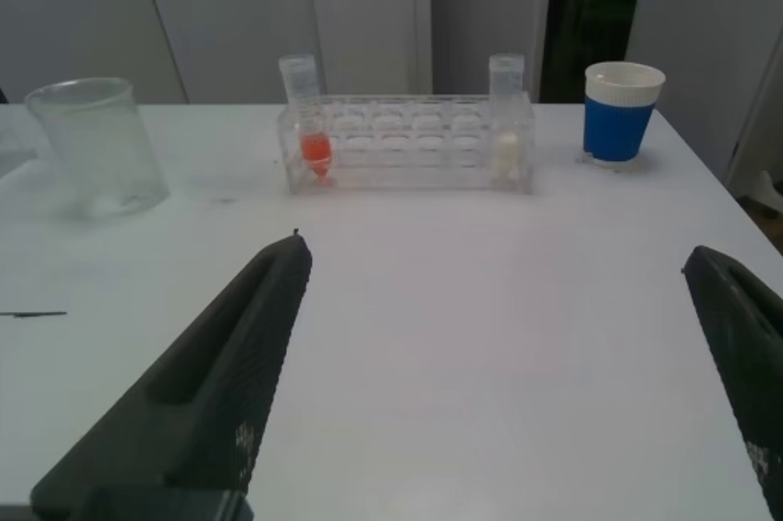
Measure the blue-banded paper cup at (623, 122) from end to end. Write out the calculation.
Actual size ~ 10.2 cm
Endpoints: (623, 162), (625, 63)
Size in pixels = sqrt((625 - 623)**2 + (162 - 63)**2) = 99 px
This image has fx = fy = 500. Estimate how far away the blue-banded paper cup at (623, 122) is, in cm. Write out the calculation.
Distance from the camera = focal length * actual size / size in pixels = 500 * 10.2 / 99 = 51.5 cm
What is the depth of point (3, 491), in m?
0.257
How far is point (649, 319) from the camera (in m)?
0.352
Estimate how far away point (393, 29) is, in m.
1.049
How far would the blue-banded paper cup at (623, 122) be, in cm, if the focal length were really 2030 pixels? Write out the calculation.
Distance from the camera = focal length * actual size / size in pixels = 2030 * 10.2 / 99 = 209.2 cm
